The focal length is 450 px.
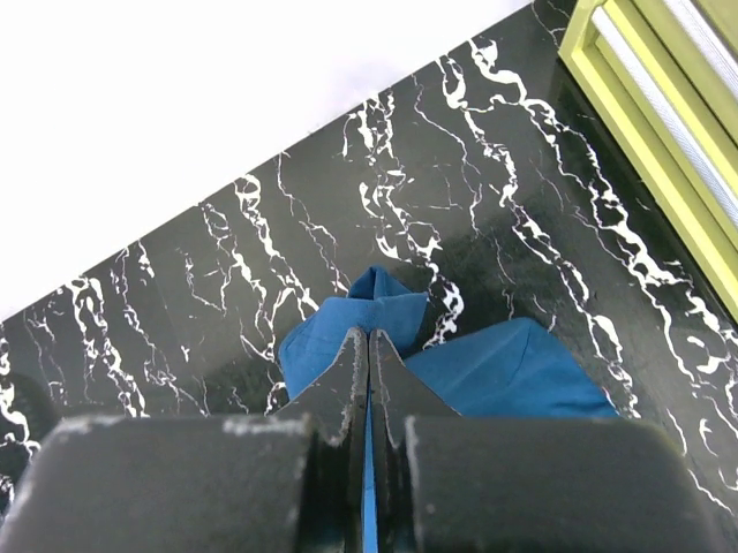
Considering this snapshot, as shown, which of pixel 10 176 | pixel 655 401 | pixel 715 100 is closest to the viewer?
pixel 715 100

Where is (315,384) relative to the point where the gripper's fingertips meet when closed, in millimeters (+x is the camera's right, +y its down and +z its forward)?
(-11, 3, -53)

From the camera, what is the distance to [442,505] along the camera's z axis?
30 mm

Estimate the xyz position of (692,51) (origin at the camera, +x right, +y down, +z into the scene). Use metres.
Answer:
(0.187, -0.135, 0.263)

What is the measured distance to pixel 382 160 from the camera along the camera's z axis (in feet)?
1.369

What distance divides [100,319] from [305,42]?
1.150 ft

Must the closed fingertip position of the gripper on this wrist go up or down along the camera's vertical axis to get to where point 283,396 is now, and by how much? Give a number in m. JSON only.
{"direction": "down", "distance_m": 0.088}

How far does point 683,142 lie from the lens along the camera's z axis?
29.9 centimetres

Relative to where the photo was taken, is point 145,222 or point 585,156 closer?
point 585,156

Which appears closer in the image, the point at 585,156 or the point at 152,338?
the point at 585,156

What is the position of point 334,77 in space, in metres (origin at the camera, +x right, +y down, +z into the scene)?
(-0.032, -0.170, 0.374)

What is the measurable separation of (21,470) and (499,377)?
1.677 ft

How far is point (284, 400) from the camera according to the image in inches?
16.46

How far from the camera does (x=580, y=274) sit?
1.219ft

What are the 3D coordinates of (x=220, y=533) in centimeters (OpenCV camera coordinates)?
(-1.0, 1.6, 2.9)

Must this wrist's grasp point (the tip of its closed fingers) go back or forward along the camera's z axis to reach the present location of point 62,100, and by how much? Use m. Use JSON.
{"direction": "forward", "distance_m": 0.121}

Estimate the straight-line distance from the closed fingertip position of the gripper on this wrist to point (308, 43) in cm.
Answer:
26.1

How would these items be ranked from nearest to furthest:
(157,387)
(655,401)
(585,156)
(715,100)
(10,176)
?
(715,100) < (10,176) < (655,401) < (585,156) < (157,387)

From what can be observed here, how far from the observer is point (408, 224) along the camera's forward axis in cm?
40.7

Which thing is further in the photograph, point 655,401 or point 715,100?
point 655,401

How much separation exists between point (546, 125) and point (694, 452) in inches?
11.32

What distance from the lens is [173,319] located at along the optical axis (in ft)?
1.477

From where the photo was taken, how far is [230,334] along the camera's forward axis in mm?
436

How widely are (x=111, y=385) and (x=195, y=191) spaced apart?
218 millimetres

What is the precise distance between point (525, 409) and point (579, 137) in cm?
23.7

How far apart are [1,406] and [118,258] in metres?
0.211

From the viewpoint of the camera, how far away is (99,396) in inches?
18.17
